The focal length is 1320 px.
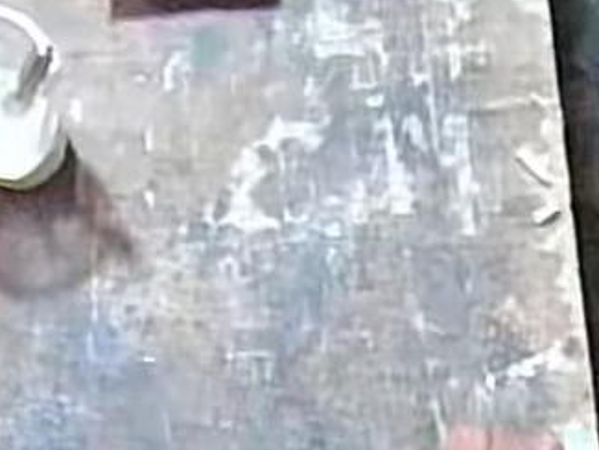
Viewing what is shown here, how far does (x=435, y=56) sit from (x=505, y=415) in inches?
7.15

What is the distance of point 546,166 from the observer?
0.644 m

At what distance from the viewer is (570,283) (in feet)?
2.066

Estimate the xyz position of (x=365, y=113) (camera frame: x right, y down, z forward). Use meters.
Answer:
(0.033, -0.056, 0.657)

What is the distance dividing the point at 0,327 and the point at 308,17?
0.218 metres

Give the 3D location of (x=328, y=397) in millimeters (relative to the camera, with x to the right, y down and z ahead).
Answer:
(14, 81, 622)

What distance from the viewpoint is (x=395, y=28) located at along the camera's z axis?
0.667m

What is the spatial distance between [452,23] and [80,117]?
194 mm

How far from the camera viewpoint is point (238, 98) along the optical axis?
0.663 m

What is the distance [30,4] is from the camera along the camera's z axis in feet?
2.197

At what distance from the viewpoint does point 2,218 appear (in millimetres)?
652

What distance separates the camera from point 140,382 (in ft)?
2.055

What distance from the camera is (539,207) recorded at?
638 millimetres

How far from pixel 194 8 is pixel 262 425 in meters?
0.216

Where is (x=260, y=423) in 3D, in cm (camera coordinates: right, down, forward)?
(-1.8, 9.3, 62.1)

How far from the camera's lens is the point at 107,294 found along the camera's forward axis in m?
0.640

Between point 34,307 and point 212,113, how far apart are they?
130 mm
